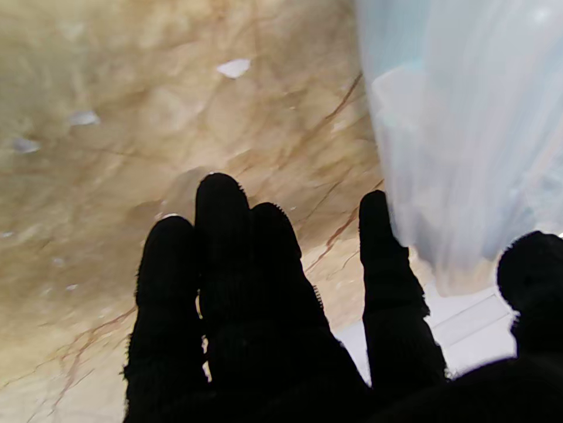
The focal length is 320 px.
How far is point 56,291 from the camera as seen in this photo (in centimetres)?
16.3

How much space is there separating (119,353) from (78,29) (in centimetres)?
21.7

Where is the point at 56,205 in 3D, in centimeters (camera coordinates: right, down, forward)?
(-8.1, -0.2, 12.5)

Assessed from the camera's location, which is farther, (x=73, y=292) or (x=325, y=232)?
(x=325, y=232)

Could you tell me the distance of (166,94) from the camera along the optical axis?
106 mm

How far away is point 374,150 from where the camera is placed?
0.157 meters

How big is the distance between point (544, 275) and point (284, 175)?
106 mm

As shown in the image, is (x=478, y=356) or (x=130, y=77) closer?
(x=130, y=77)

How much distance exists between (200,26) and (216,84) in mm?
18

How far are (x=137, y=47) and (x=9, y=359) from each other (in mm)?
200

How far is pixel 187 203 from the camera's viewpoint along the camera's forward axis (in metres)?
0.145

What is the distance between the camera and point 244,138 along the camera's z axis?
12.7 centimetres

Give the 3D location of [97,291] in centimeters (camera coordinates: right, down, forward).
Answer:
(-9.2, 4.1, 17.3)

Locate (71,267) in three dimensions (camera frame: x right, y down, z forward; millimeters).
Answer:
(-92, 25, 153)

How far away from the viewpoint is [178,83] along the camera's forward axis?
10.4 cm

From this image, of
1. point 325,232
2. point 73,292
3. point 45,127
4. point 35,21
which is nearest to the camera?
point 35,21

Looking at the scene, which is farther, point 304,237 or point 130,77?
point 304,237

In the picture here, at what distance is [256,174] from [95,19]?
76mm

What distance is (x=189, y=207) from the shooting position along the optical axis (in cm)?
14.7

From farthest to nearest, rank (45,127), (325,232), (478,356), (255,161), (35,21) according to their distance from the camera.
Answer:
(478,356) → (325,232) → (255,161) → (45,127) → (35,21)

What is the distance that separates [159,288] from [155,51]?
0.067 m

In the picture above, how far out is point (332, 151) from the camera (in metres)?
0.147

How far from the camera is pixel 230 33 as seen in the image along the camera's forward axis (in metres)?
0.097
